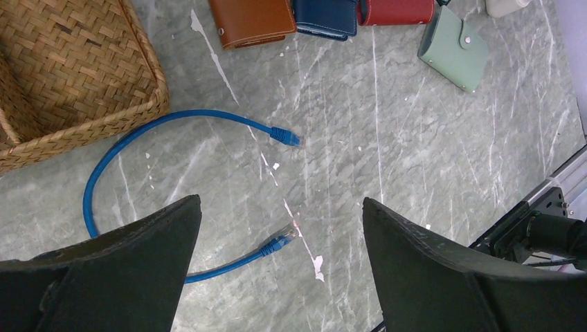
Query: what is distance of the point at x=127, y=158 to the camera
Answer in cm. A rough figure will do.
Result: 27 cm
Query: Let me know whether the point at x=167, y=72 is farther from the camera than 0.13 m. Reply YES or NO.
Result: YES
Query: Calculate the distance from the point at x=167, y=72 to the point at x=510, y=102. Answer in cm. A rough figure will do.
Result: 51 cm
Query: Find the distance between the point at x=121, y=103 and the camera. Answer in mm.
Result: 266 mm
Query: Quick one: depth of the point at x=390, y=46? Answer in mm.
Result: 382 mm
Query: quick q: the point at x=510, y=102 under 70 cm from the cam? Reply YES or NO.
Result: YES
